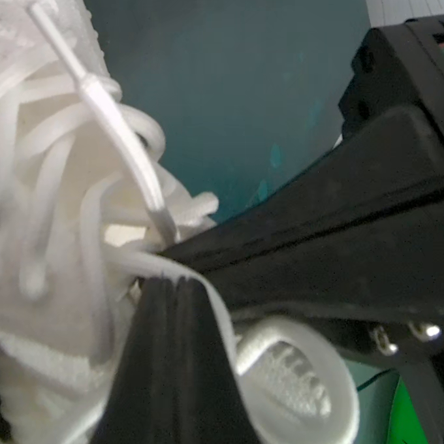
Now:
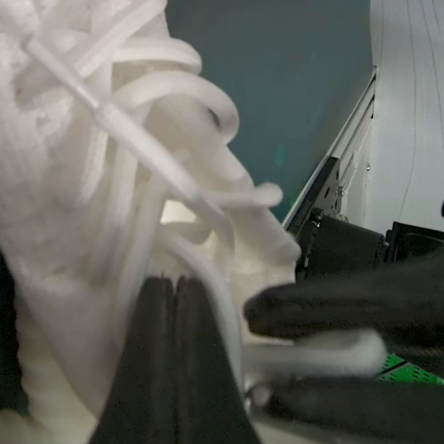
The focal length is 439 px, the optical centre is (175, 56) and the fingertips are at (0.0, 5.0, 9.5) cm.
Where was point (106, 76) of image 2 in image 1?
[8, 117]
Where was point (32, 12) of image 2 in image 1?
out of view
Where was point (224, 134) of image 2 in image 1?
[153, 153]
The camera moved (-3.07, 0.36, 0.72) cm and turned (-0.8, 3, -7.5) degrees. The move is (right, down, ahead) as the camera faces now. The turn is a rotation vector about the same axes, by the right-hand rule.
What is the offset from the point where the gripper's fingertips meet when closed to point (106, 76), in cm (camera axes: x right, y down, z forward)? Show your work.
In image 1: (8, 117)
Lens distortion: small
Without the rotation = (8, 117) rotated by (0.8, -3, 7.5) degrees = (-25, 88)
Parallax in x = -25 - 106 = -131 px
Pixels from centre = -25 - 175 = -200 px
Depth = (focal length × move right - pixels from centre × move ahead) / parallax = (439 × (-3.07) - (-200) × 0.72) / (-131) = (-1347.73 - (-144)) / (-131) = -1203.73 / (-131) = 9.2 cm
Right of the camera = (x - centre x) × depth / focal length = (106 - 175) × 9.2 / 439 = -1.4 cm
Down from the camera = (y - centre y) × depth / focal length = (76 - 56) × 9.2 / 439 = 0.4 cm
From the fingertips = (right, down, depth) - fingertips = (-1.4, 0.4, 9.2) - (0.0, 5.0, 9.5) = (-1.4, -4.6, -0.3) cm
Between the fingers? no
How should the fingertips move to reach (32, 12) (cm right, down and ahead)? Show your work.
In image 1: out of view, so can't triangulate
Depth ≈ 7.9 cm
Right of the camera = (x - centre x) × depth / focal length = (32 - 175) × 7.9 / 439 = -2.6 cm
Down from the camera = (y - centre y) × depth / focal length = (12 - 56) × 7.9 / 439 = -0.8 cm
From the fingertips = (right, down, depth) - fingertips = (-2.6, -0.8, 7.9) - (0.0, 5.0, 9.5) = (-2.6, -5.8, -1.6) cm
Between the fingers? no
